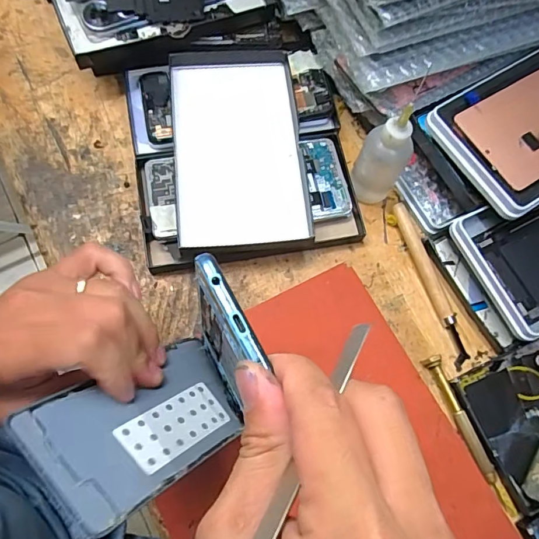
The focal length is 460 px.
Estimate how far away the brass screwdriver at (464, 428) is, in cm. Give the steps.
Edge pixels: (429, 357), (518, 521)
Real span across the view ~ 13.2 cm
Span in the image = sqrt((518 - 429)**2 + (521 - 357)**2) = 187 px
Depth = focal length * real span / span in the image = 460 * 13.2 / 187 = 32.5 cm
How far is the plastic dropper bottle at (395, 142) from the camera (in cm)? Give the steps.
Edge pixels: (430, 64), (361, 202)
Real span across the view ~ 11.3 cm
Span in the image = sqrt((430 - 361)**2 + (202 - 64)**2) = 154 px
Depth = focal length * real span / span in the image = 460 * 11.3 / 154 = 33.8 cm
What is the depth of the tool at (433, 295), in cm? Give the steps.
Edge pixels: (398, 202), (464, 363)
Real span across the view ~ 13.7 cm
Span in the image = sqrt((464 - 398)**2 + (363 - 202)**2) = 174 px
Depth = focal length * real span / span in the image = 460 * 13.7 / 174 = 36.2 cm
